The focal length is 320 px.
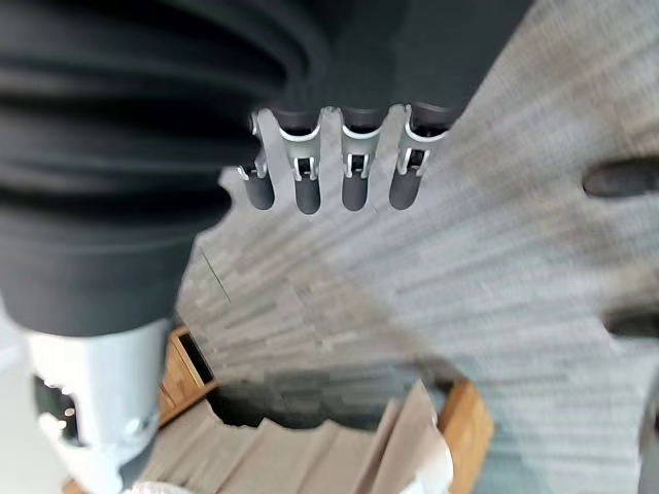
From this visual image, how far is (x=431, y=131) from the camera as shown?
4.37 inches

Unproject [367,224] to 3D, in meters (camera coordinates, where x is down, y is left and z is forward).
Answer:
(-0.086, -0.121, 0.738)

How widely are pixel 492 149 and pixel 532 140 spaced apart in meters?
0.056

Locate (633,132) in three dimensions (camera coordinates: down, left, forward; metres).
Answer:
(-0.182, -0.446, 0.447)

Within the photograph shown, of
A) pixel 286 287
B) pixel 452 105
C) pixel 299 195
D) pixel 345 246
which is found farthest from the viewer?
pixel 286 287

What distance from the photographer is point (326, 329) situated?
36.68 inches

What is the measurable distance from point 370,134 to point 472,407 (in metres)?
0.742

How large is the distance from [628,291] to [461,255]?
253 millimetres

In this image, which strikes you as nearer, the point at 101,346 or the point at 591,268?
the point at 101,346

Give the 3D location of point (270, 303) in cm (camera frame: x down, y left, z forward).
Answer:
(12.8, 13.9, 102.9)

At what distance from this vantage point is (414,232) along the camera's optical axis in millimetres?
680

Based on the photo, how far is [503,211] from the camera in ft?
1.877

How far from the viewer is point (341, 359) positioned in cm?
94.3

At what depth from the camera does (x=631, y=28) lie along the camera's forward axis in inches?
16.04

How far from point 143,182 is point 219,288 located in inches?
45.17

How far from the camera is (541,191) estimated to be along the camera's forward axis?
53.3 cm

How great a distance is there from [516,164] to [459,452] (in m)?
0.534

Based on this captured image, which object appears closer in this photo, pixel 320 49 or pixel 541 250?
pixel 320 49

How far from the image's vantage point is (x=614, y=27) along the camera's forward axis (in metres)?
0.417

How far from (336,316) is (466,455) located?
418 mm

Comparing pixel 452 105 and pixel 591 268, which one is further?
pixel 591 268

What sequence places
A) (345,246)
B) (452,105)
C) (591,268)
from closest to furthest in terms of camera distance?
(452,105)
(591,268)
(345,246)

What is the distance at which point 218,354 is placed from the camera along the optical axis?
4.373ft
